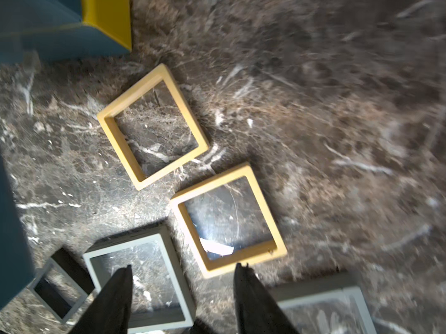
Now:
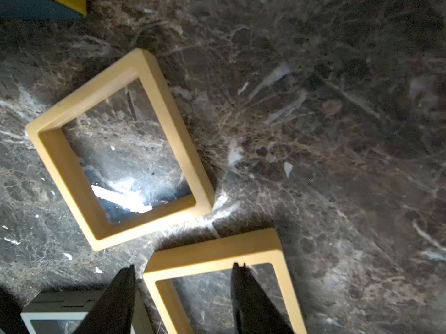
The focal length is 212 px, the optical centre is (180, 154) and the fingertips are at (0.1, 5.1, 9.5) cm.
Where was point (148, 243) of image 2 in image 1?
[170, 187]
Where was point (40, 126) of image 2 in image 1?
[103, 115]
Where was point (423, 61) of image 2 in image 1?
[306, 54]
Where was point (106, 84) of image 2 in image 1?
[142, 87]
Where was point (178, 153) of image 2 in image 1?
[187, 120]
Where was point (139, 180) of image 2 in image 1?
[163, 144]
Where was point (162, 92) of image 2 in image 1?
[175, 86]
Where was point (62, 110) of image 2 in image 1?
[114, 105]
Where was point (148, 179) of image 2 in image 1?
[168, 142]
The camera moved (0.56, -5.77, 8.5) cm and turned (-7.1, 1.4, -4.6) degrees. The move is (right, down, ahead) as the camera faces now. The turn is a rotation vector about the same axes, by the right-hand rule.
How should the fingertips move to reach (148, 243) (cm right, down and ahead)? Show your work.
Same point in image 1: (170, 187)
Lens distortion: small
Without the rotation = (170, 187) rotated by (7.1, -1.4, 4.6) degrees = (163, 159)
Disparity in y = 159 - 243 = -84 px
Pixels from centre = 159 - 154 = 5 px
Depth = (focal length * move down - pixels from centre * move ahead) / disparity = (212 * (-5.77) - 5 * 8.5) / (-84) = (-1223.24 - 42.5) / (-84) = -1265.74 / (-84) = 15.1 cm
Right of the camera: about -2.3 cm
Down from the camera: about 5.8 cm
Offset = (right, down, depth) - fingertips = (-2.3, 5.8, 15.1) - (0.1, 5.1, 9.5) = (-2.4, 0.7, 5.6) cm
Would the fingertips close on that exact spot? no
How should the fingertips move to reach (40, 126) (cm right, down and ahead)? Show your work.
Same point in image 1: (103, 115)
Lens distortion: small
Without the rotation = (103, 115) rotated by (7.1, -1.4, 4.6) degrees = (99, 80)
Disparity in x = 99 - 40 = 59 px
Pixels from centre = 99 - 180 = -81 px
Depth = (focal length * move right - pixels from centre * move ahead) / disparity = (212 * 0.56 - (-81) * 8.5) / 59 = (118.72 - (-688.5)) / 59 = 807.22 / 59 = 13.7 cm
Right of the camera = (x - centre x) * depth / focal length = (40 - 180) * 13.7 / 212 = -9.0 cm
Down from the camera = (y - centre y) * depth / focal length = (126 - 154) * 13.7 / 212 = -1.8 cm
Offset = (right, down, depth) - fingertips = (-9.0, -1.8, 13.7) - (0.1, 5.1, 9.5) = (-9.1, -6.9, 4.2) cm
Would the fingertips close on that exact spot? no
